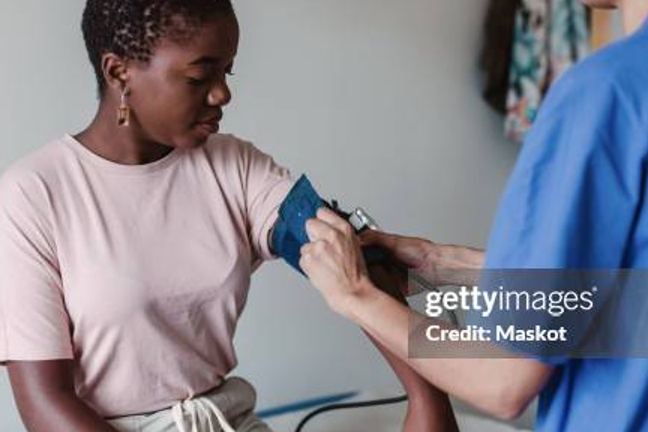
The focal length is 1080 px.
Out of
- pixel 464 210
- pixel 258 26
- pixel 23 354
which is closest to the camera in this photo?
pixel 23 354

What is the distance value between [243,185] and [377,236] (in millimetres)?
235

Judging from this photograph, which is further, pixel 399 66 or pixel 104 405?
pixel 399 66

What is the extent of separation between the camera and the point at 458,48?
2.73 m

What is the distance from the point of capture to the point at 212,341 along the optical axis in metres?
1.51

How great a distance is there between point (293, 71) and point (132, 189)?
1.03 meters

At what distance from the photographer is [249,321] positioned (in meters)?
2.45

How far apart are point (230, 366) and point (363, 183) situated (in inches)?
43.4

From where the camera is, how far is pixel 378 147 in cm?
262

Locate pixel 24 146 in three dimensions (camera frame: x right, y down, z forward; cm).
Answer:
(-58, -14, 210)

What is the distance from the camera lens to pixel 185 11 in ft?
4.51

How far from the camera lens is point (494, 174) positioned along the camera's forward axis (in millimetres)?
2854

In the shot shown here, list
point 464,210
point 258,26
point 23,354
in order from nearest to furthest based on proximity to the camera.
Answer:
point 23,354
point 258,26
point 464,210

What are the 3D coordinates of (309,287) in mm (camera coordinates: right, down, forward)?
(-33, 166, 2524)

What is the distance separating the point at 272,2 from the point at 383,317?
1.45 meters

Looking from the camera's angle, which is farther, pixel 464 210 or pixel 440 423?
pixel 464 210

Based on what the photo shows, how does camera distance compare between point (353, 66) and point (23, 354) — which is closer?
point (23, 354)

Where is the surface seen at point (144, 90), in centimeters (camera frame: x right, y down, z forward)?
(-23, -16, 140)

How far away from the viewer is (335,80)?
2.52 meters

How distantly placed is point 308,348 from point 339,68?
2.18 ft

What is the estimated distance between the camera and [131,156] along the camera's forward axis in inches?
58.2

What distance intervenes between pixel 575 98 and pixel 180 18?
2.05 ft

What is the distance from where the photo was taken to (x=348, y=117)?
101 inches
